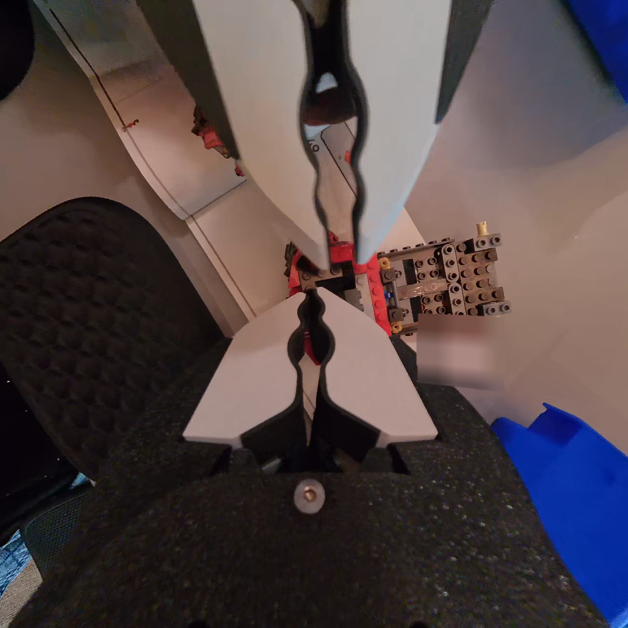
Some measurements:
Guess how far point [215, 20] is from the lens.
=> Its depth is about 68mm.
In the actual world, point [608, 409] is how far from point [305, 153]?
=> It comes to 249mm.
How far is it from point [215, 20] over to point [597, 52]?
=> About 240mm apart.
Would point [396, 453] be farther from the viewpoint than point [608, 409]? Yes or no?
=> No.
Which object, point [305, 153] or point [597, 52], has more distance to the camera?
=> Point [597, 52] is deeper.
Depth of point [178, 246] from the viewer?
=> Depth: 179mm.
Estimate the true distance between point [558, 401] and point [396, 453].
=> Roughly 189mm in a straight line.
